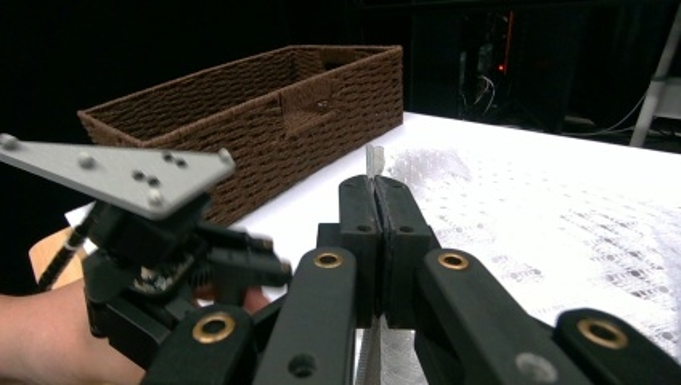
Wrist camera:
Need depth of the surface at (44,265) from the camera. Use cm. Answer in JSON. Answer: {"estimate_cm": 39.8}
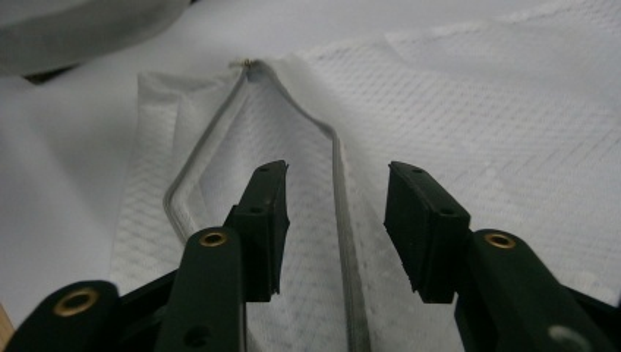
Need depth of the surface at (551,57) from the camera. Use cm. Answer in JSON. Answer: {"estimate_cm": 21.9}
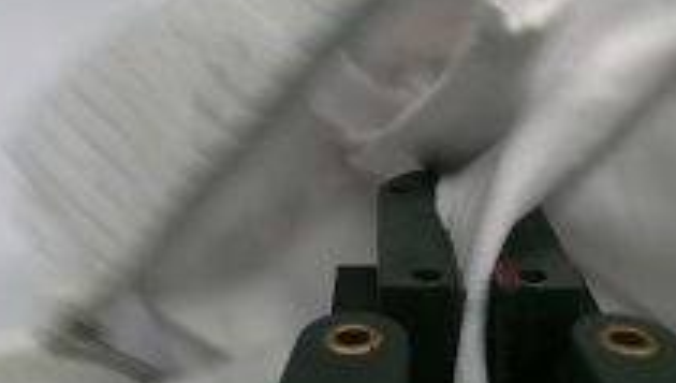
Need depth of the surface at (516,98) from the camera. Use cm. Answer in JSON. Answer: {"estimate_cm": 11.3}
